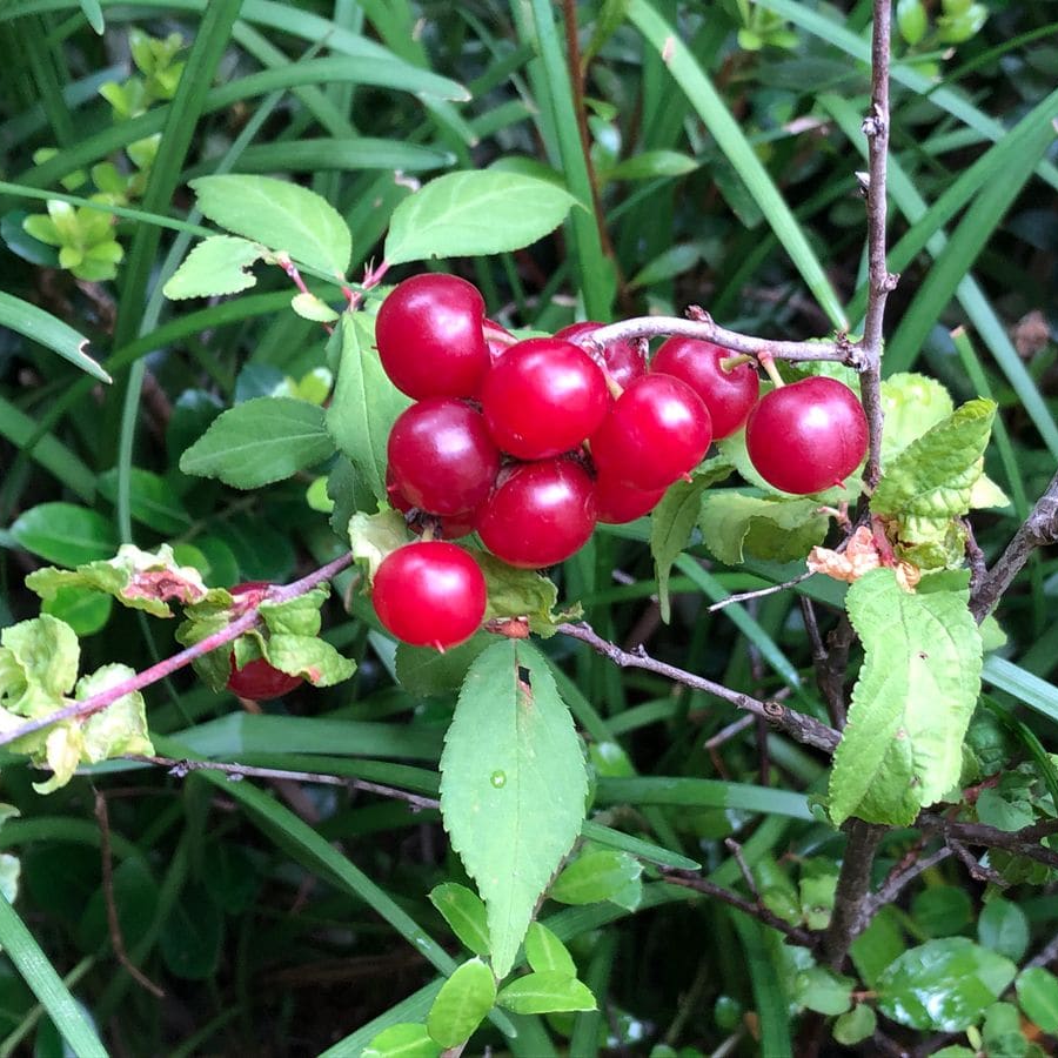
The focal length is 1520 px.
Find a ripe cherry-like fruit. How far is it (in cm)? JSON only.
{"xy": [543, 397], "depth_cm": 14.5}
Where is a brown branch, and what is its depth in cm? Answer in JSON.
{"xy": [698, 683], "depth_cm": 18.9}
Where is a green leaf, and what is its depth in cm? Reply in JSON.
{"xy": [511, 785], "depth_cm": 16.1}
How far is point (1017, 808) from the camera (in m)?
0.193
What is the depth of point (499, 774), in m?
0.161
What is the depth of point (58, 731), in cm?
16.1
